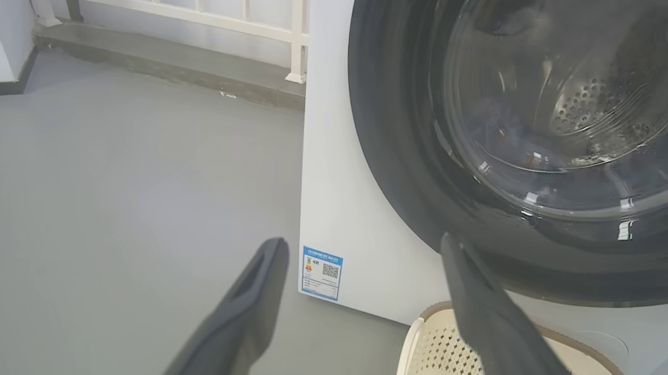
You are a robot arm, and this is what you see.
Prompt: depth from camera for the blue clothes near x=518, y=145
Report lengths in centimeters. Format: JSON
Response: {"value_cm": 38.8}

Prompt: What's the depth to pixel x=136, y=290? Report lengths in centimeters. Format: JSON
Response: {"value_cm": 56.3}

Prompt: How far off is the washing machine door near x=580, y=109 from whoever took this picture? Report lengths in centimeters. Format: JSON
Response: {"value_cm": 34.6}

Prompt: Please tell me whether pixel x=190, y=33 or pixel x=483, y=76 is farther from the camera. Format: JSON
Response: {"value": "pixel x=190, y=33"}

